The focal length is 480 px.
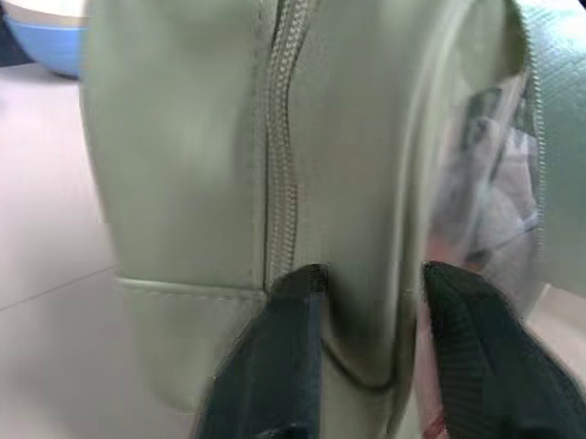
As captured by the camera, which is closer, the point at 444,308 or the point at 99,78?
the point at 444,308

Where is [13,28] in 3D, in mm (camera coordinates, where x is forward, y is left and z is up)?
(468, 260, 179)

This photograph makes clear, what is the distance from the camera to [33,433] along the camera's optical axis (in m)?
0.17

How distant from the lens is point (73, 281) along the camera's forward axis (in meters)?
0.24

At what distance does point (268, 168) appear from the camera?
0.339 feet

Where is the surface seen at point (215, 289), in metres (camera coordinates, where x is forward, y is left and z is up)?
(0.120, 0.019, -0.018)

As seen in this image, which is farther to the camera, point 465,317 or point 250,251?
point 250,251

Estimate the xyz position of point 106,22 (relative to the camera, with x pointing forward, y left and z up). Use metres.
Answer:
(0.107, 0.040, 0.043)

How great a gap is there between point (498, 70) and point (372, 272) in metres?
0.05

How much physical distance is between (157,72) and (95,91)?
16 mm

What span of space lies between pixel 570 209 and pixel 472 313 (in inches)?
1.63

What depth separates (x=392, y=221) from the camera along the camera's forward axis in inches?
3.23

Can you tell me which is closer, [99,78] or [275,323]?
[275,323]

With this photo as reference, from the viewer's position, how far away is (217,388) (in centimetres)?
6.5

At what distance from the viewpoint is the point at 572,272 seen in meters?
0.10

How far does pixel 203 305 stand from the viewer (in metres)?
0.12

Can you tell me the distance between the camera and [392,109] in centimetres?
8.0

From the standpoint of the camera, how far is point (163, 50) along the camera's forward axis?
106 millimetres

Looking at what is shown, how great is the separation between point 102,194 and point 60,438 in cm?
10.4

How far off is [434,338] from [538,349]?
0.02 metres
